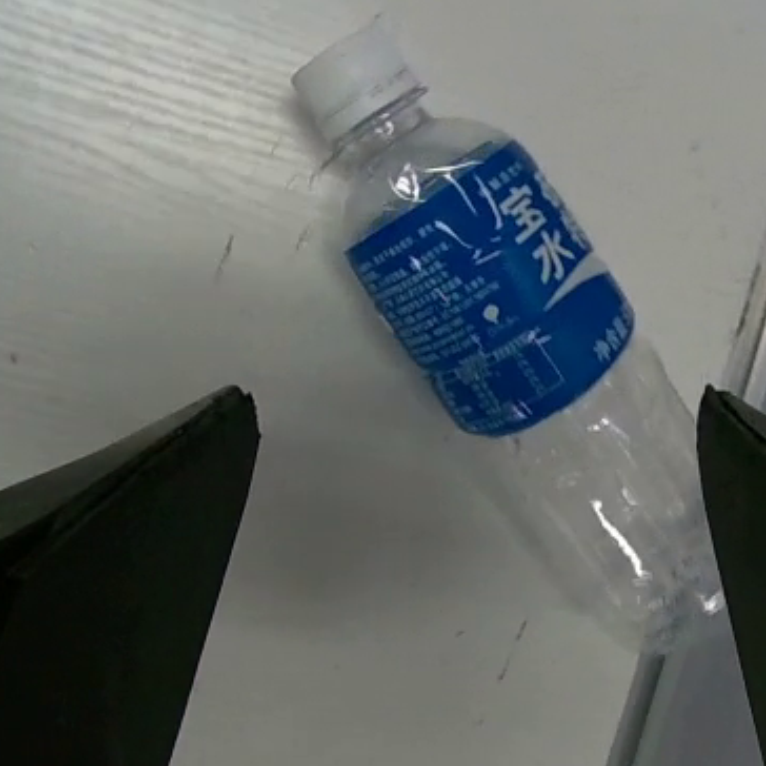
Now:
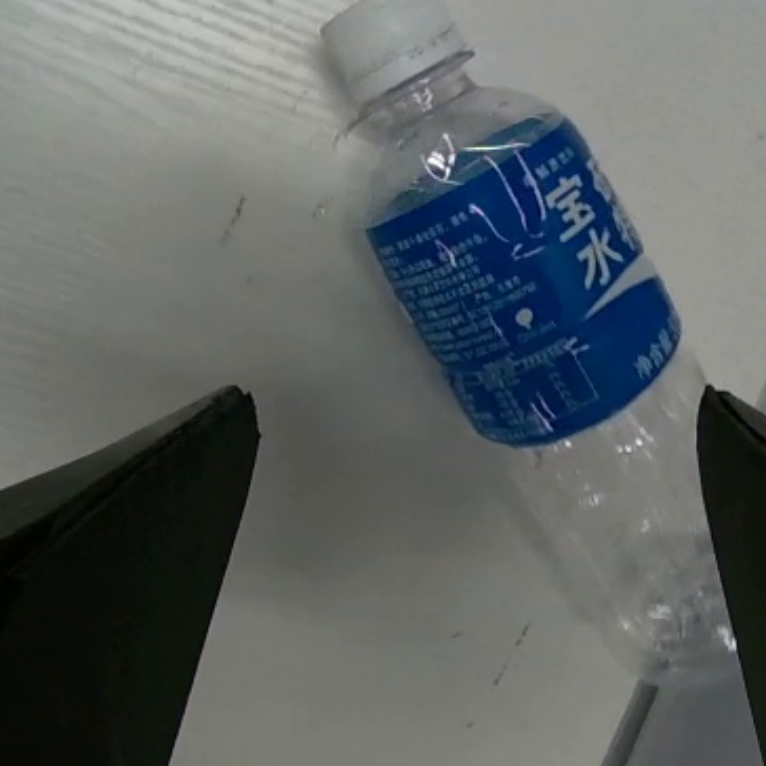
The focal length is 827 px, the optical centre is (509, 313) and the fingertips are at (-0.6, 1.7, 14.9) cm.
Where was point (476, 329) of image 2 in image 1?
[449, 328]
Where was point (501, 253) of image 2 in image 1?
[466, 258]
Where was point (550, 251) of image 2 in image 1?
[508, 252]
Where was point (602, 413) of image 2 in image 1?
[569, 396]
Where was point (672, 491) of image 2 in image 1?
[641, 467]
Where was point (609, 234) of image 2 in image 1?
[560, 235]
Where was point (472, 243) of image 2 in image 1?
[439, 250]
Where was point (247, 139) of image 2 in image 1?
[231, 184]
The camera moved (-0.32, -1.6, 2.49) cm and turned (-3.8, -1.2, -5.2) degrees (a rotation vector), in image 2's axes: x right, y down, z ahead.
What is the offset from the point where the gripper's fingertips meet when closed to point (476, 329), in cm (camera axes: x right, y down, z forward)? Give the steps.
In image 1: (449, 328)
Lens distortion: small
With the camera's turn undone = (449, 328) rotated by (3.8, 1.2, 5.2) degrees = (468, 268)
Shift in y = 268 - 329 = -61 px
Pixels from centre = 268 - 313 = -45 px
Depth = (focal length × move down - pixels from centre × move ahead) / shift = (827 × (-1.6) - (-45) × 2.49) / (-61) = (-1323.2 - (-112.05)) / (-61) = -1211.15 / (-61) = 19.9 cm
Right of the camera = (x - centre x) × depth / focal length = (476 - 509) × 19.9 / 827 = -0.8 cm
Down from the camera = (y - centre y) × depth / focal length = (329 - 313) × 19.9 / 827 = 0.4 cm
Offset = (right, down, depth) - fingertips = (-0.8, 0.4, 19.9) - (-0.6, 1.7, 14.9) = (-0.2, -1.3, 5.0) cm
Between the fingers? no
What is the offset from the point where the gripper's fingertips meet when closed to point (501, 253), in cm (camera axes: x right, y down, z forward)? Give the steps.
In image 1: (466, 258)
Lens distortion: small
With the camera's turn undone = (466, 258) rotated by (3.8, 1.2, 5.2) degrees = (491, 200)
Shift in y = 200 - 253 = -53 px
Pixels from centre = 200 - 313 = -113 px
Depth = (focal length × move down - pixels from centre × move ahead) / shift = (827 × (-1.6) - (-113) × 2.49) / (-53) = (-1323.2 - (-281.37)) / (-53) = -1041.83 / (-53) = 19.7 cm
Right of the camera = (x - centre x) × depth / focal length = (501 - 509) × 19.7 / 827 = -0.2 cm
Down from the camera = (y - centre y) × depth / focal length = (253 - 313) × 19.7 / 827 = -1.4 cm
Offset = (right, down, depth) - fingertips = (-0.2, -1.4, 19.7) - (-0.6, 1.7, 14.9) = (0.4, -3.1, 4.8) cm
Between the fingers? no
